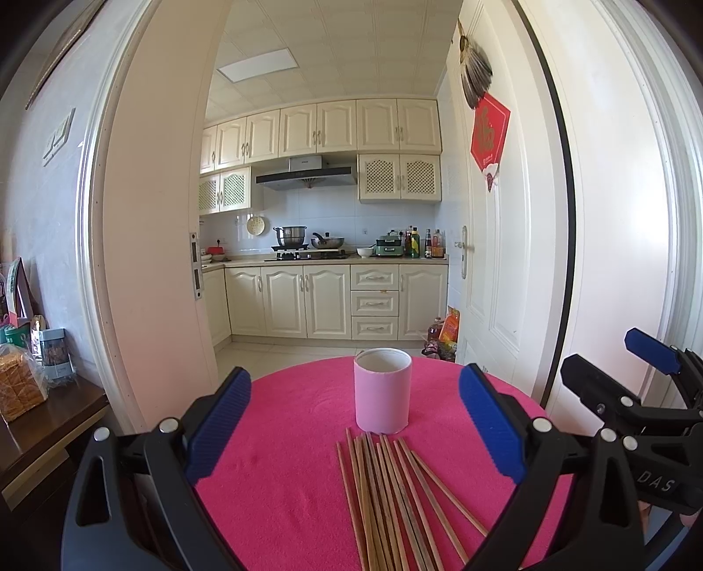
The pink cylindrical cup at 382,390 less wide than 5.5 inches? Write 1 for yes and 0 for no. 1
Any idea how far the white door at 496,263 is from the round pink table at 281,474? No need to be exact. Approx. 34 inches.
